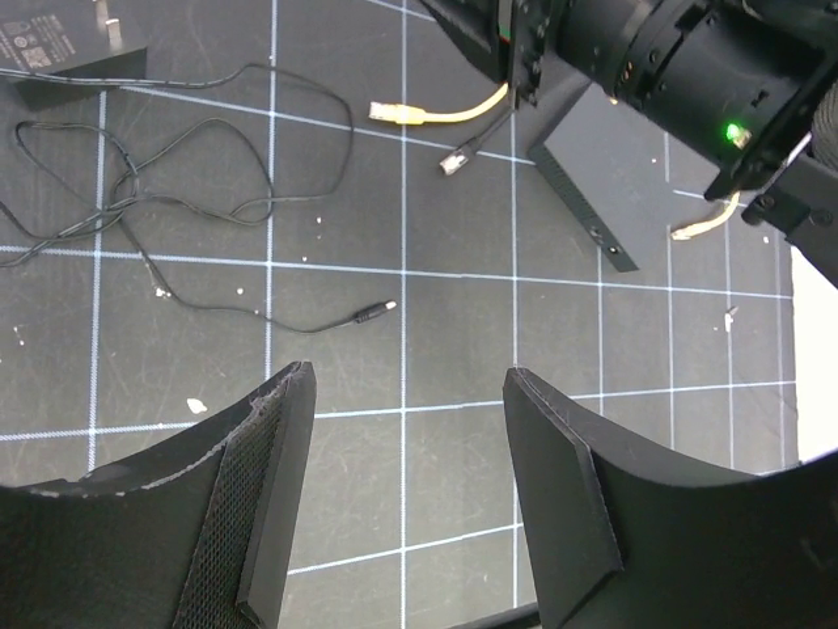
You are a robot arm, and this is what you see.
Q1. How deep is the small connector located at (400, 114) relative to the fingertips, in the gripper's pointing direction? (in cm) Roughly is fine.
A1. It's 30 cm.

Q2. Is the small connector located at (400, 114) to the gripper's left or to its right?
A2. Left, as far as I can tell.

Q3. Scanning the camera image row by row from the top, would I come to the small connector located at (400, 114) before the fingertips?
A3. Yes.

